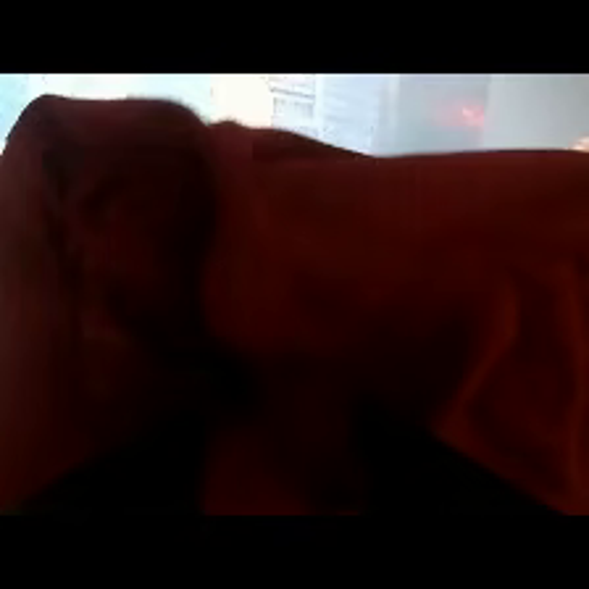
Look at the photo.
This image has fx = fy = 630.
From the camera, how far is the spot at (364, 124)?
Options: 12.1 centimetres | 24.3 centimetres
Answer:
24.3 centimetres
How far into the scene is the spot at (400, 93), counting from the camera?
Options: 11.4 centimetres | 36.5 centimetres | 16.8 centimetres | 24.7 centimetres
Answer:
24.7 centimetres
please estimate depth for the spot at (400, 117)
Options: 16.0 centimetres | 24.9 centimetres
Answer:
24.9 centimetres
Is the spot at (527, 135) less than 40 centimetres from the camera?
Options: Yes | No
Answer:
Yes
Quick check: how far is the spot at (527, 135) from the spot at (364, 124)?
Options: 34.7 centimetres | 8.2 centimetres | 16.9 centimetres | 71.5 centimetres
Answer:
8.2 centimetres
how far away is the spot at (516, 111) from the camera in this shot
Options: 27.1 centimetres | 55.0 centimetres
Answer:
27.1 centimetres
At what distance from the camera does the spot at (516, 103) appear?
Options: 41.0 centimetres | 27.0 centimetres
Answer:
27.0 centimetres
Range to the spot at (450, 106)?
Options: 25.8 centimetres | 15.4 centimetres | 5.5 centimetres | 9.2 centimetres
Answer:
25.8 centimetres
